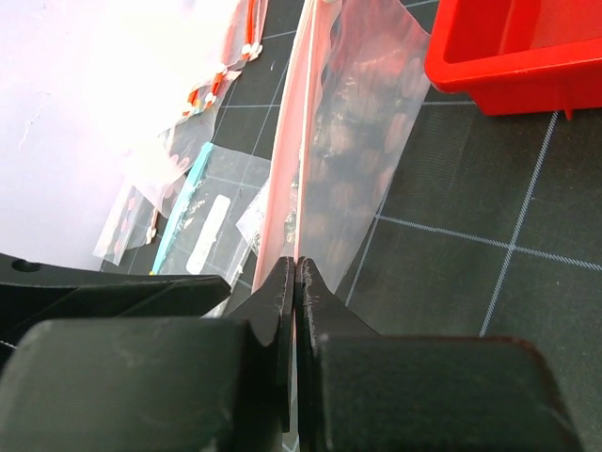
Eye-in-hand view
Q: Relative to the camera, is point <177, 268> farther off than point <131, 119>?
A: no
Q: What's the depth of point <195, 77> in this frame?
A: 0.607 m
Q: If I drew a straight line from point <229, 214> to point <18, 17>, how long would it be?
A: 0.484 m
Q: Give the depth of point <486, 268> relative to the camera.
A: 0.253 m
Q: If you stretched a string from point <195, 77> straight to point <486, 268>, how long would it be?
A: 0.542 m
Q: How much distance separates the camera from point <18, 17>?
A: 0.572 m
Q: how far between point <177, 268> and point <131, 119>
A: 0.363 m
